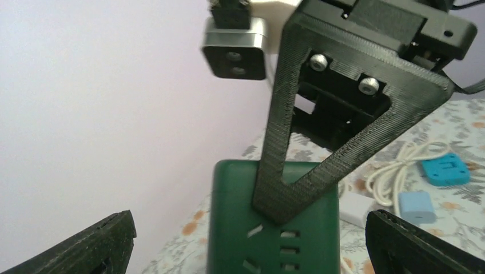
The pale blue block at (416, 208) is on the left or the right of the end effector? right
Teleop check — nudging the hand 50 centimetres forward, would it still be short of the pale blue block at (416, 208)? nope
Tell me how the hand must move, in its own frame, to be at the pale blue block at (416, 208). right: 25.8 centimetres, down: 18.5 centimetres and forward: 22.3 centimetres
